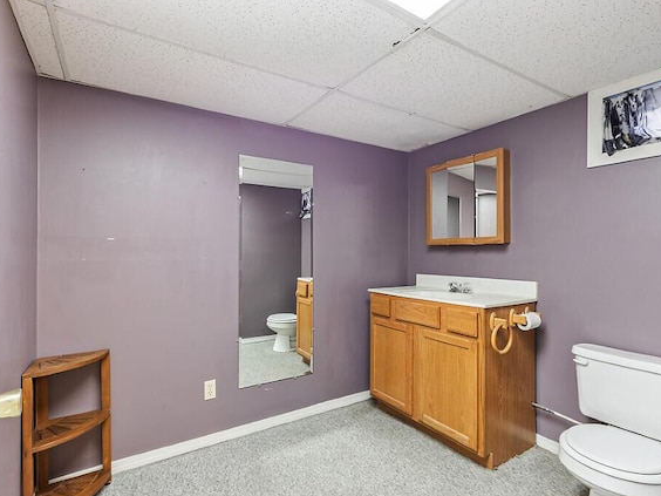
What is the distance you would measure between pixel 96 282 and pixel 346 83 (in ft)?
5.72

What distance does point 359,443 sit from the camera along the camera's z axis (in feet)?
7.69

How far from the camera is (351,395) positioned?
9.66ft

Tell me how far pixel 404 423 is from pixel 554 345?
113cm

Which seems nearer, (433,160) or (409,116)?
(409,116)

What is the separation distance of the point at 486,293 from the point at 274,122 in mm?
1931

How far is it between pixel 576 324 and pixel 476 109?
1.43 metres

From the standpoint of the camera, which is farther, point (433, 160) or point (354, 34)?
point (433, 160)

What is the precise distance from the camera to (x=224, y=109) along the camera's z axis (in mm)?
2293

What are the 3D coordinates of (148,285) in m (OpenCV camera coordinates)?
(-1.07, 0.22, 2.10)

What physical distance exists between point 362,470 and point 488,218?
1.81m

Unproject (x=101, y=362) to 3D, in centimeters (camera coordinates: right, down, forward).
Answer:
(-123, 62, 191)

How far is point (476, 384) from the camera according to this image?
209cm

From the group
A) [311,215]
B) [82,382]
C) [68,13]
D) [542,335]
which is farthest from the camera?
[311,215]

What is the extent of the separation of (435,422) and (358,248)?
4.49 ft

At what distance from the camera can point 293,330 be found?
272 centimetres

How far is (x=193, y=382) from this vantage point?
225 cm

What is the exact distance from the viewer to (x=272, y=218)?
2.64m

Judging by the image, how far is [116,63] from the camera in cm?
173

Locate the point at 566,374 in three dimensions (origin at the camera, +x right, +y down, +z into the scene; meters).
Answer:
(1.41, 0.76, 2.21)

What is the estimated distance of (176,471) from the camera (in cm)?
201

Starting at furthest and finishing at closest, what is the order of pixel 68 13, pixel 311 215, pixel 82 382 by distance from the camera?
pixel 311 215 → pixel 82 382 → pixel 68 13

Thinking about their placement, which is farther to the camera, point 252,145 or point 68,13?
point 252,145
